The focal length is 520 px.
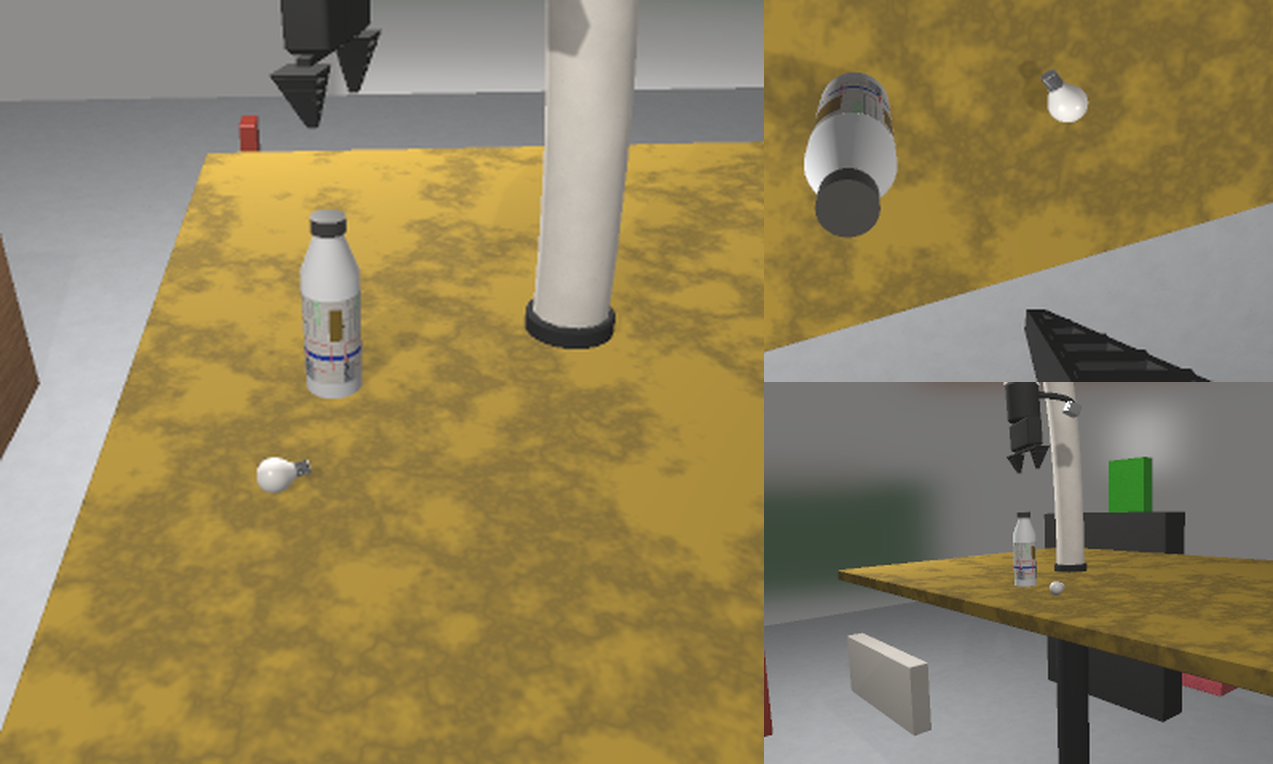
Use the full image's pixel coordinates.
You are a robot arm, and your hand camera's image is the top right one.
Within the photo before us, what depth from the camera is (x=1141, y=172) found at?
1.506ft

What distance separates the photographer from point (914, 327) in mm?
1609

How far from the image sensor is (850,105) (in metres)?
0.284

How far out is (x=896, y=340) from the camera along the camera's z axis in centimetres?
161.6

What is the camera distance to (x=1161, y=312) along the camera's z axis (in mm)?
1807

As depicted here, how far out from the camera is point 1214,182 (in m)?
0.480

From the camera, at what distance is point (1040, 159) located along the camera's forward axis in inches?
16.92

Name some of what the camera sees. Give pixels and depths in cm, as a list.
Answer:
- bottle (850, 153): 24.4 cm
- bulb (1065, 98): 38.6 cm

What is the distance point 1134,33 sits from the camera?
15.91 inches
